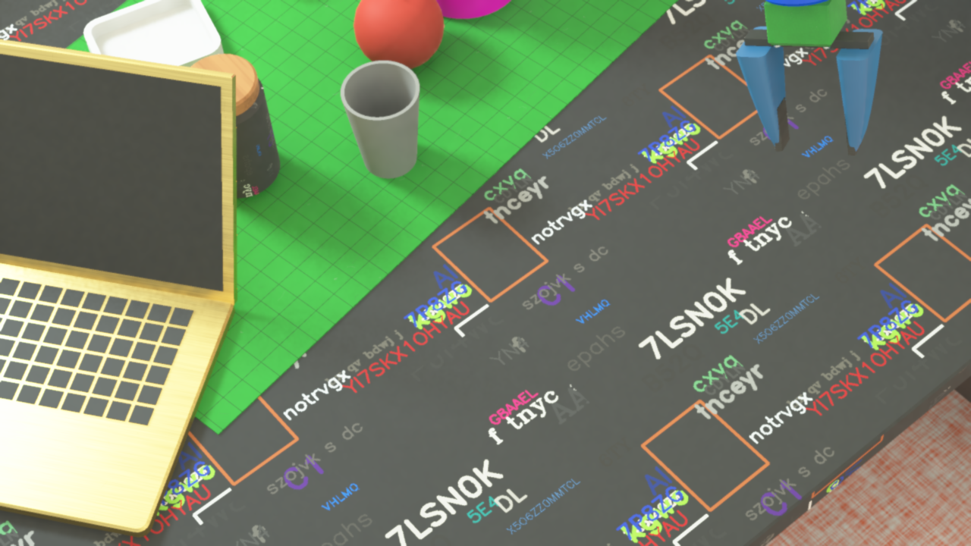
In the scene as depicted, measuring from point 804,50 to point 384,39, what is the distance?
37.4 cm

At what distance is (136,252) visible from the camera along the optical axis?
1503 millimetres

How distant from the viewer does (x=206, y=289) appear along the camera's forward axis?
1.50 meters

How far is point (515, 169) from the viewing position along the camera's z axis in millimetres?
1586

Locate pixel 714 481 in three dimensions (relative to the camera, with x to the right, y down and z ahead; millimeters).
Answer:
(174, 158, 1397)

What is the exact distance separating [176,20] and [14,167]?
0.28 meters

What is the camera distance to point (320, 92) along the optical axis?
1.65 m

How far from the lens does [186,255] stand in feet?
4.90

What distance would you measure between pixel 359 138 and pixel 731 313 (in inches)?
13.45

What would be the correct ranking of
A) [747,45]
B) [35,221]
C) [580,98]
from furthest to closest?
1. [580,98]
2. [35,221]
3. [747,45]

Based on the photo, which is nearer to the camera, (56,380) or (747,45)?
(747,45)

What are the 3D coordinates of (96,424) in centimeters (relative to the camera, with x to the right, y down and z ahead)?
(-30.3, 11.8, 144.2)

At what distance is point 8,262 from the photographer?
153.8 centimetres

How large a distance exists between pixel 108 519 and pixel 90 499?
0.078 ft

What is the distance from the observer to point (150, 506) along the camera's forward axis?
1396 millimetres

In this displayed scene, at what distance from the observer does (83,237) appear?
1.51 metres

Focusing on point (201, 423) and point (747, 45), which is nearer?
point (747, 45)

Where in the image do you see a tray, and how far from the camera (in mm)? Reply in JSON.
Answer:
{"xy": [156, 32], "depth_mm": 1699}
